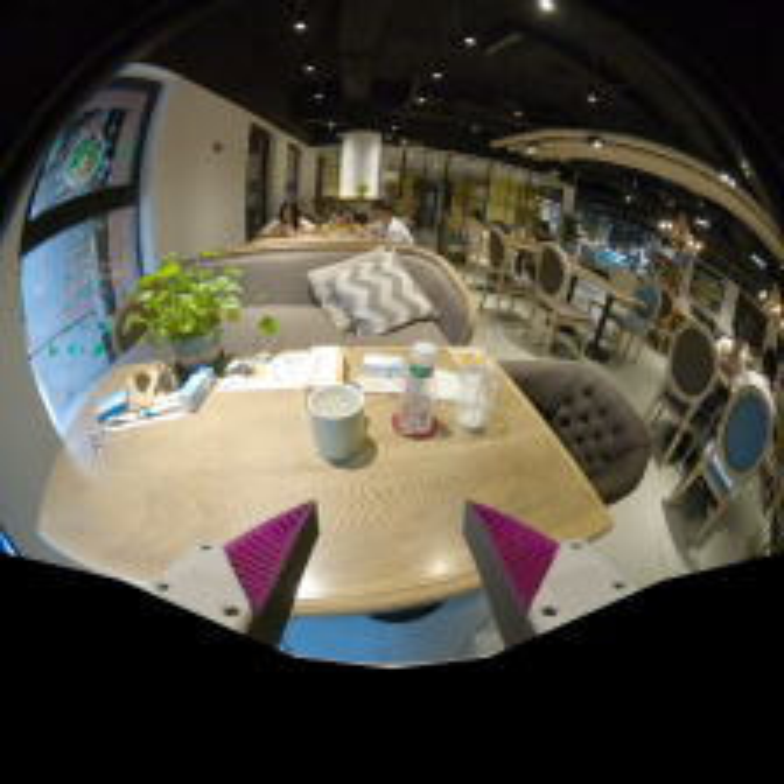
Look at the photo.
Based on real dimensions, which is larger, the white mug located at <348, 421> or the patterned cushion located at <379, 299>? The patterned cushion
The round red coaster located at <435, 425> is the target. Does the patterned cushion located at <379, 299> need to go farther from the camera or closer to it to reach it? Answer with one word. Closer
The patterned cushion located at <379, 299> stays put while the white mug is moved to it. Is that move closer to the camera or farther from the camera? Farther
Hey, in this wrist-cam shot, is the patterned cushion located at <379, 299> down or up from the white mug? Up
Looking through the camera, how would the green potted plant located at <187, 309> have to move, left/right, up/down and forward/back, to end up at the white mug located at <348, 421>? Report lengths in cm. 37 cm right, then 22 cm down, then 9 cm back
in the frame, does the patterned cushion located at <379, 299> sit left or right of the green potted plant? Right
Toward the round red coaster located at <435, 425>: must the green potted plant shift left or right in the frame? Right
